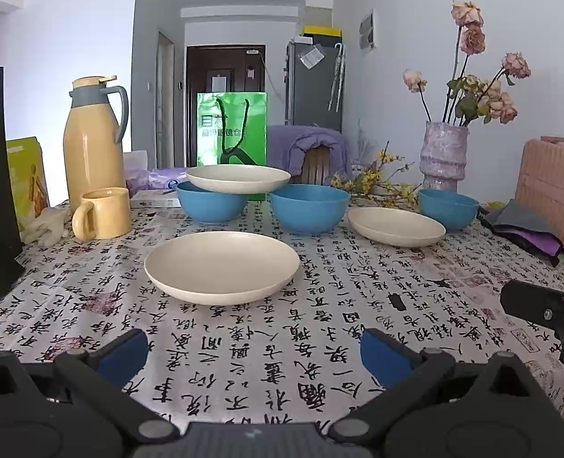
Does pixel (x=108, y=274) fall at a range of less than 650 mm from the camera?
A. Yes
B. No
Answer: A
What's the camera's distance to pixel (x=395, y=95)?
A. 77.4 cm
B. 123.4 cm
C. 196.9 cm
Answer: C
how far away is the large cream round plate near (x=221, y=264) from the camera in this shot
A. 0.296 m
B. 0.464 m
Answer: B
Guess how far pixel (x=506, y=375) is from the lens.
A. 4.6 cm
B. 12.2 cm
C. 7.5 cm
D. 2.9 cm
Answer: C
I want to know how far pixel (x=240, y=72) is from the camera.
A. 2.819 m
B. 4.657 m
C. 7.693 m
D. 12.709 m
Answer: B
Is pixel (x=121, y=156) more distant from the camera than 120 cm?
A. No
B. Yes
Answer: A
